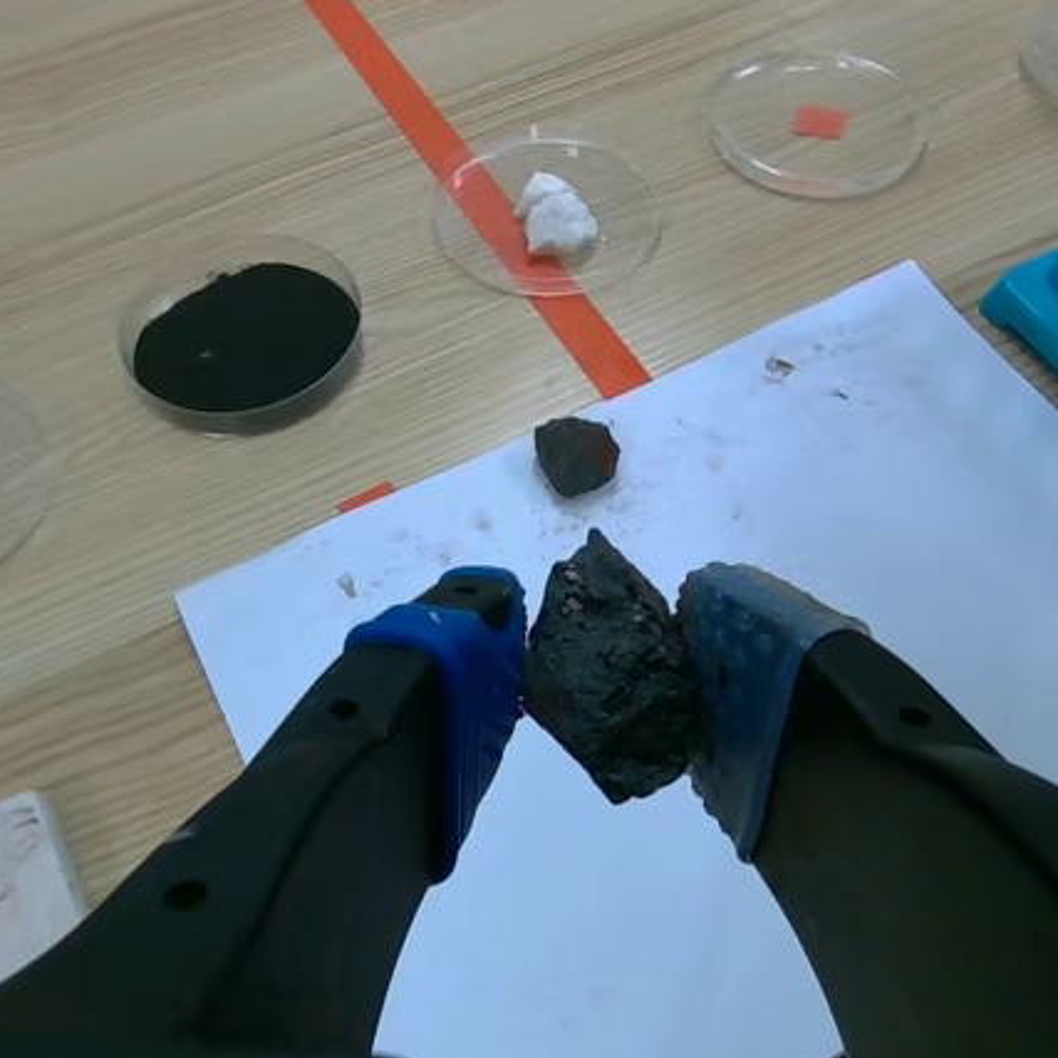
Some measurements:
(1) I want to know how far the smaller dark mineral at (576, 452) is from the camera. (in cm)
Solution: about 31.6 centimeters
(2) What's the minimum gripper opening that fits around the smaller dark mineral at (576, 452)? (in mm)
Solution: about 26 millimeters
